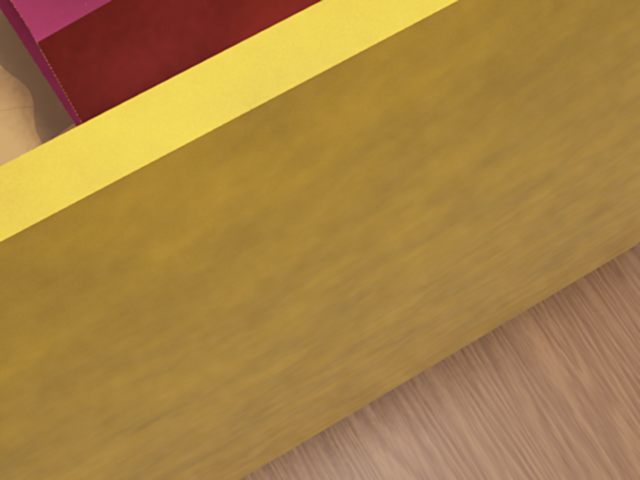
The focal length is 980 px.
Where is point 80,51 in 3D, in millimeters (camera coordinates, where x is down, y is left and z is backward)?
(-95, 121, -492)

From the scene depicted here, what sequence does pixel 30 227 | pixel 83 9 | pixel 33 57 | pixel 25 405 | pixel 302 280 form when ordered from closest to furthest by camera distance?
pixel 30 227 → pixel 25 405 → pixel 83 9 → pixel 302 280 → pixel 33 57

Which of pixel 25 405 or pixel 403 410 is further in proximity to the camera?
pixel 403 410

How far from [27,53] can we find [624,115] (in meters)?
0.463

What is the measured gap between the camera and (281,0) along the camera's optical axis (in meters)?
0.571

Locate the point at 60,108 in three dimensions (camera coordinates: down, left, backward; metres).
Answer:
(-0.102, 0.202, -0.760)

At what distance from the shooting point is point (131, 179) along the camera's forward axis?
278 mm

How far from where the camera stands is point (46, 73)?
762 millimetres

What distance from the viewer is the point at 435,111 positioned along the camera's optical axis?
14.68 inches

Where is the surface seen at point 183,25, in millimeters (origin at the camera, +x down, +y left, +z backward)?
(-116, 74, -530)

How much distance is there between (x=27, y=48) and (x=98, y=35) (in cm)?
30.7

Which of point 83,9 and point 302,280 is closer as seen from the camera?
point 83,9

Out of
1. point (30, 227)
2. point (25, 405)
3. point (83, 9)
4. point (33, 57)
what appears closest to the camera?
point (30, 227)

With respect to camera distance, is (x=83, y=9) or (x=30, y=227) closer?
(x=30, y=227)

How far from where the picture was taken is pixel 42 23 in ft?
1.531

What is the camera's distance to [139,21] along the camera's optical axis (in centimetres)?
50.0

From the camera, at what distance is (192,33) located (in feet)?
1.780

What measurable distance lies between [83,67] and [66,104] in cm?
25.9

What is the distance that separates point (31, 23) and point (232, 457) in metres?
0.679

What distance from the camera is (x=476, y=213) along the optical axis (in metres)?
0.591

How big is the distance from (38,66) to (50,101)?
0.096 ft

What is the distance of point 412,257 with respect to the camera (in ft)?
1.985

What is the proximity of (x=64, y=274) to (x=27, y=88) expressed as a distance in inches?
19.30
